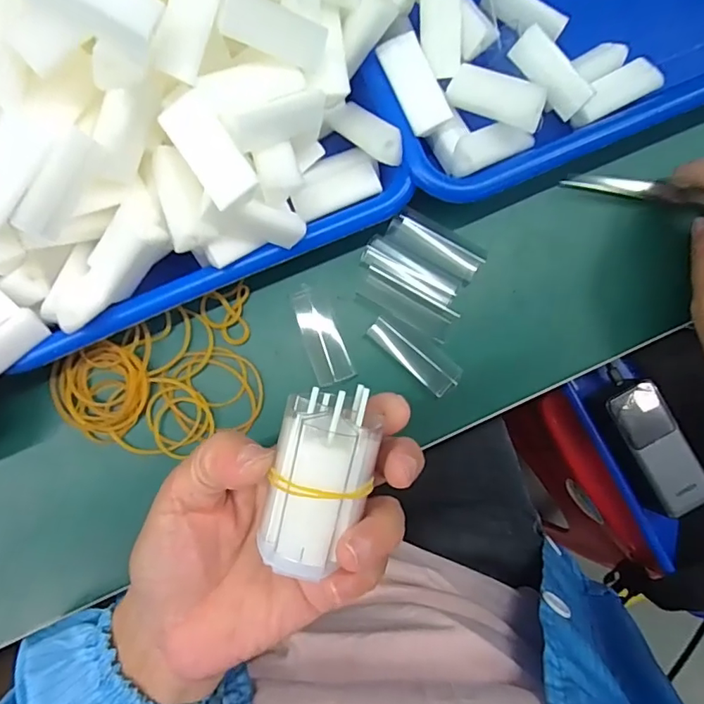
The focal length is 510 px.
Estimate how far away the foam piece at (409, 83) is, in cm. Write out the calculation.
Endpoints: (392, 37), (435, 128)
True span ≈ 4.9 cm
Span in the image = √((435 - 392)² + (128 - 37)²) = 101 px
Distance from the camera = focal length · true span / span in the image = 510 · 4.9 / 101 = 24.7 cm
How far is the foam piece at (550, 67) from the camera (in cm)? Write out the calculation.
Endpoints: (520, 35), (581, 108)
True span ≈ 4.8 cm
Span in the image = √((581 - 520)² + (108 - 35)²) = 95 px
Distance from the camera = focal length · true span / span in the image = 510 · 4.8 / 95 = 25.8 cm
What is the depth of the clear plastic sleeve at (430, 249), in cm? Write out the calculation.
Endpoints: (391, 221), (477, 270)
True span ≈ 5.4 cm
Span in the image = √((477 - 391)² + (270 - 221)²) = 99 px
Distance from the camera = focal length · true span / span in the image = 510 · 5.4 / 99 = 27.8 cm
